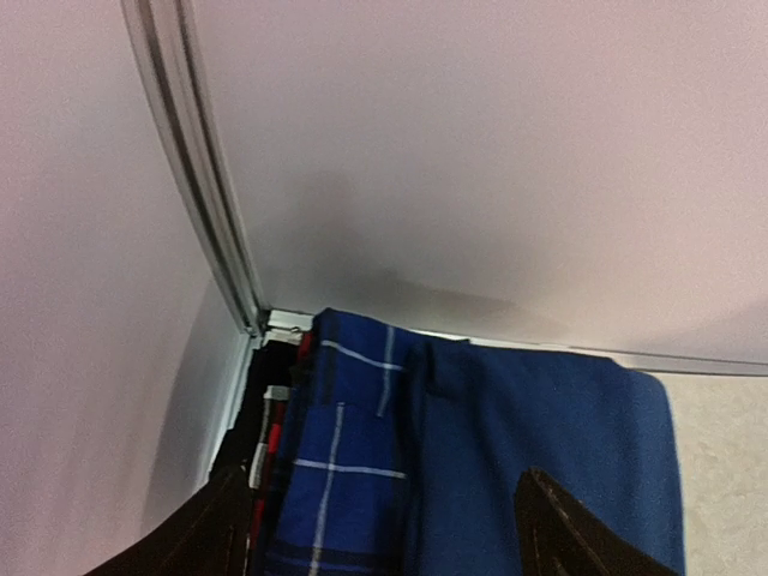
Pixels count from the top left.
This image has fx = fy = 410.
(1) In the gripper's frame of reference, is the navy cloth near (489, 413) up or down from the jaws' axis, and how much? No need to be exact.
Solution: The gripper should go 7 cm down.
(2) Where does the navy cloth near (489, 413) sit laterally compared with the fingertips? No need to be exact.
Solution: 6 cm to the right, more or less.
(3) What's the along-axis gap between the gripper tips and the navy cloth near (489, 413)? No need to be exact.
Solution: The navy cloth near (489, 413) is 10 cm ahead.
